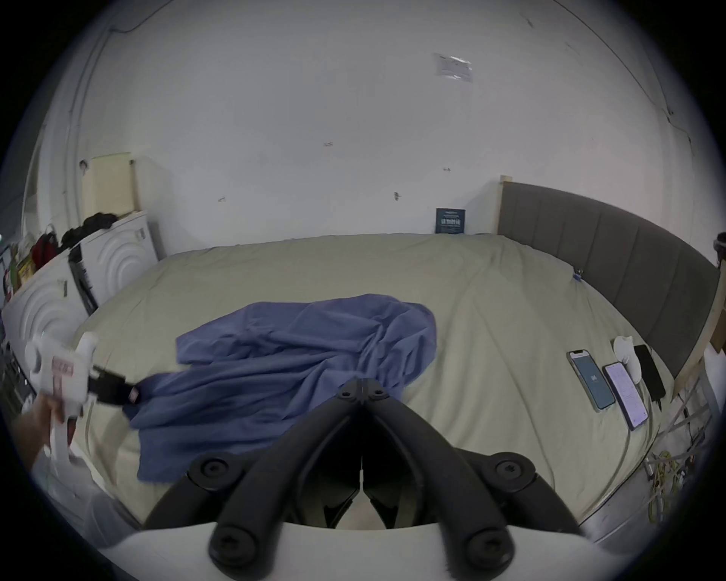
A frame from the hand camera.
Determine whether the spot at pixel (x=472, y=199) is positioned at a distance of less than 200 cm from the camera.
Yes.
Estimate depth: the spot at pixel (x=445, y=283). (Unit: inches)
21.3 in.
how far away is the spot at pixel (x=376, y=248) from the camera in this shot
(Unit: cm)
80.7 cm.
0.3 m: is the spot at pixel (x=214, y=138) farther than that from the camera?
Yes.
